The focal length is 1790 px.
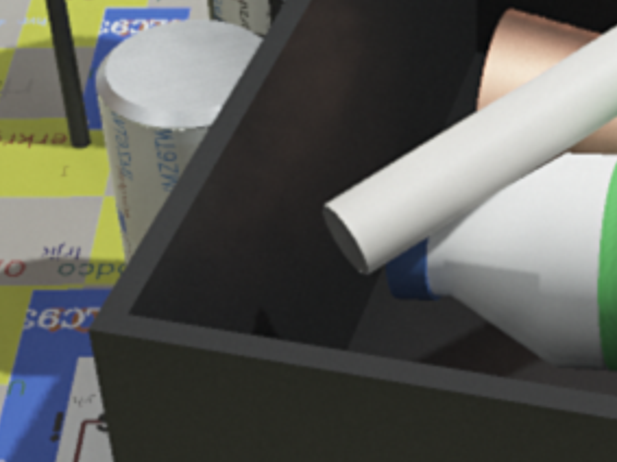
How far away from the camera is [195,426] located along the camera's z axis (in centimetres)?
47.6

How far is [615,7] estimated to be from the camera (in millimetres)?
814

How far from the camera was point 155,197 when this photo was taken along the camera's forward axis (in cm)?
64.3

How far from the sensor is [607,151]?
682 mm

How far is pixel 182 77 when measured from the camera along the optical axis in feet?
2.091

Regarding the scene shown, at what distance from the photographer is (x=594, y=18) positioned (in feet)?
2.694
